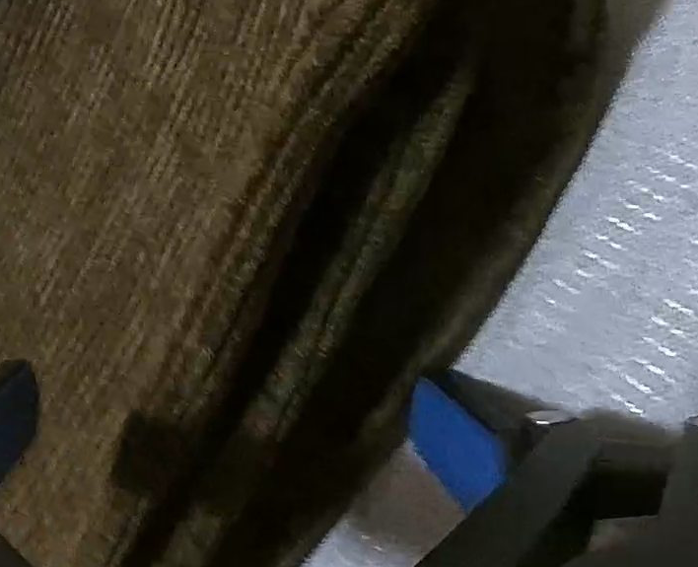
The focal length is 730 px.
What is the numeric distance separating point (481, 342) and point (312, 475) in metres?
0.057

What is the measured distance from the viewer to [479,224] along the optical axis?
0.177 m

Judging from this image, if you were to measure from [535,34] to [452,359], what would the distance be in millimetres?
80

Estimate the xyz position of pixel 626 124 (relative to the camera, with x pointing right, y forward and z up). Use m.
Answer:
(0.067, 0.163, 0.035)

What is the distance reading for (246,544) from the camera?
19.5 centimetres

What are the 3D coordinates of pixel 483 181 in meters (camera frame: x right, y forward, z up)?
(0.033, 0.176, 0.024)

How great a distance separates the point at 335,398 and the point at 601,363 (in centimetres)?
6.8

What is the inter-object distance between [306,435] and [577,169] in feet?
0.313

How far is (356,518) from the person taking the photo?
19.2cm

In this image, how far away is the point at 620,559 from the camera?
0.214 ft

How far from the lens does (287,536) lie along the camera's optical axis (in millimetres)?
197

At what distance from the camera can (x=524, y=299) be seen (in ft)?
0.567

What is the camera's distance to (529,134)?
0.564 ft

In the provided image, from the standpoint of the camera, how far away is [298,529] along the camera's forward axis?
19.7cm

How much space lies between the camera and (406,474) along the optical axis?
0.185 m

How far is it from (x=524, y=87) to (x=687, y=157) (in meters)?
0.042

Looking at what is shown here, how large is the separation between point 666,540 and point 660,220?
0.339ft

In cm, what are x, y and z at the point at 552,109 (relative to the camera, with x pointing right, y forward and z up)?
(5.0, 17.0, 4.0)
